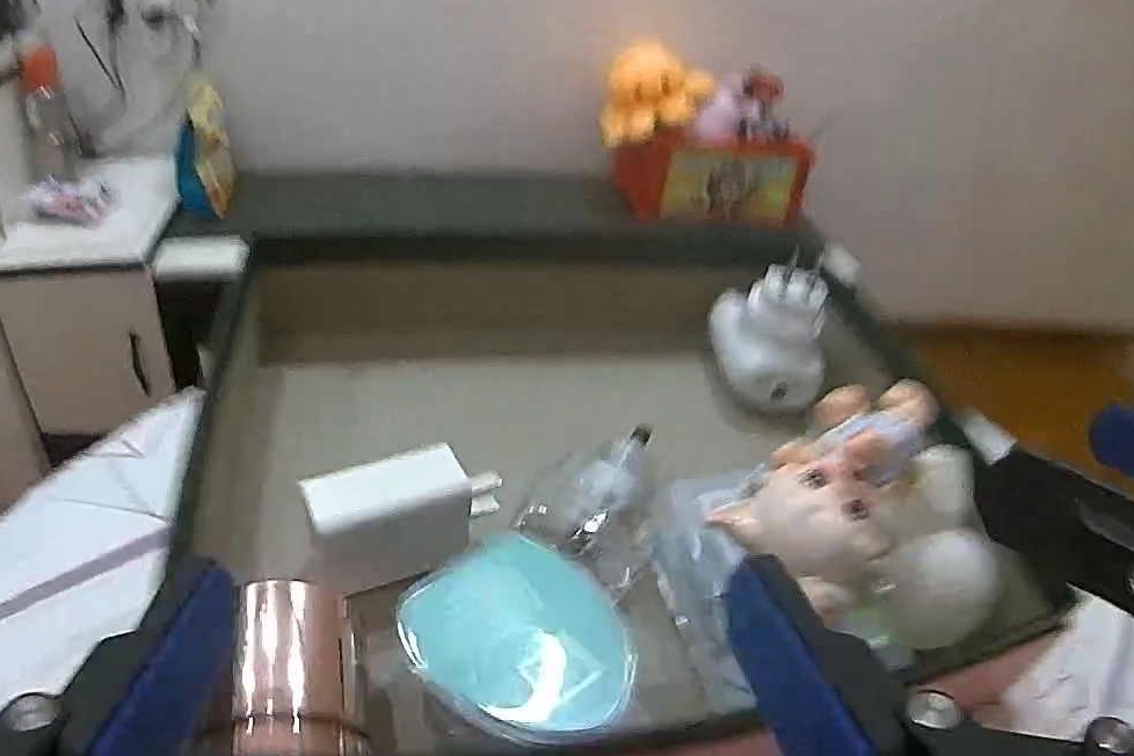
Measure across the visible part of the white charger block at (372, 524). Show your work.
Real span ~ 4.8 cm
Opposite edges: (312, 540), (472, 498)
Span in pixels = sqrt((472 - 312)**2 + (540 - 498)**2) = 165 px
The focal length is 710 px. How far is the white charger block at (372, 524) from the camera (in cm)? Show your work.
Distance = focal length * real span / span in pixels = 710 * 4.8 / 165 = 20.7 cm
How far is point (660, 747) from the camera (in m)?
0.135
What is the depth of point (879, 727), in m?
0.064
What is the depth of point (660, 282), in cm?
32.3
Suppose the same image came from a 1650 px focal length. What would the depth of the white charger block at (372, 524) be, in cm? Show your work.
Distance = focal length * real span / span in pixels = 1650 * 4.8 / 165 = 48.0 cm
